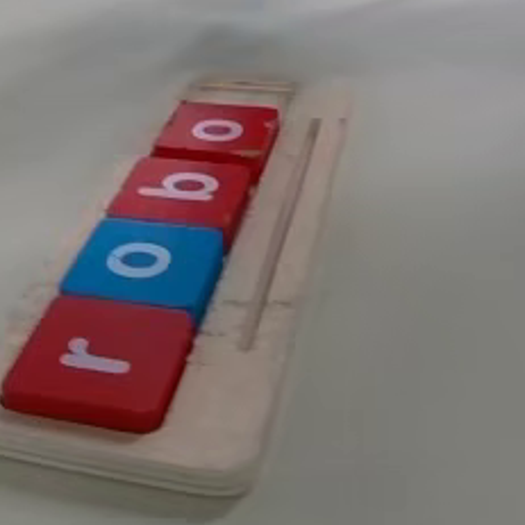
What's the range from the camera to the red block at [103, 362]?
16.8 centimetres
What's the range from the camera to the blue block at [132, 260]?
19.4 centimetres
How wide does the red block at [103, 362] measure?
3.1 centimetres
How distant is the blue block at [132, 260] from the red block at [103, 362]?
3.2 centimetres
